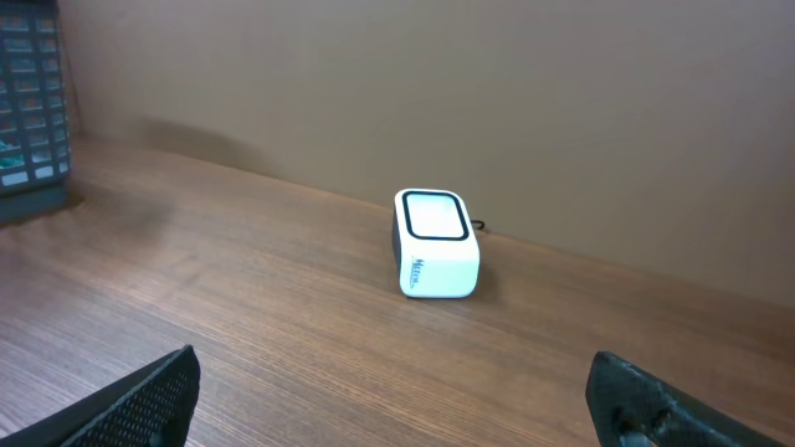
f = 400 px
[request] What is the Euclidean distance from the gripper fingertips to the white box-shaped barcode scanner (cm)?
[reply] 35.6 centimeters
